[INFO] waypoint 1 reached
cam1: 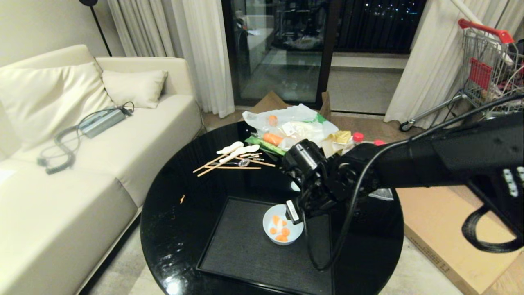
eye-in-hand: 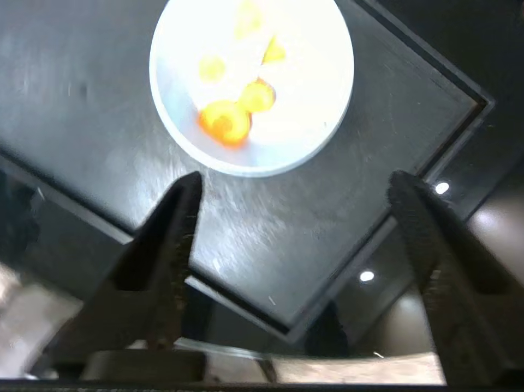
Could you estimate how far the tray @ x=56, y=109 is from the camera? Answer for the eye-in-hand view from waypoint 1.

26.5 cm

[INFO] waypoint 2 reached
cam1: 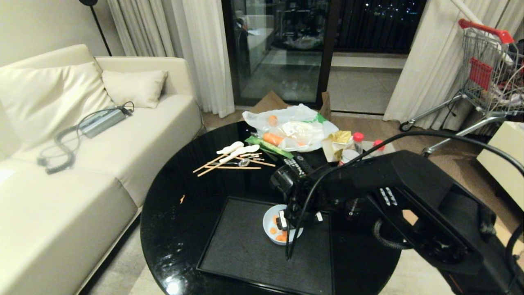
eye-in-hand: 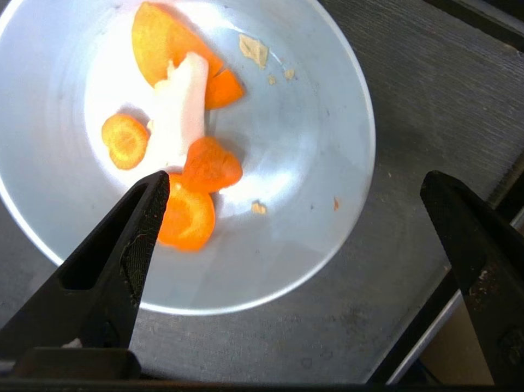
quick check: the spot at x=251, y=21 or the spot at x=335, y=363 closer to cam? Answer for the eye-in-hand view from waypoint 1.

The spot at x=251, y=21

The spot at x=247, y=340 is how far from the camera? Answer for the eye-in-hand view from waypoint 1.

31.2 cm

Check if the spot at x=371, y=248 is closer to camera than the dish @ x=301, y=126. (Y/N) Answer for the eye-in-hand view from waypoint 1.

N

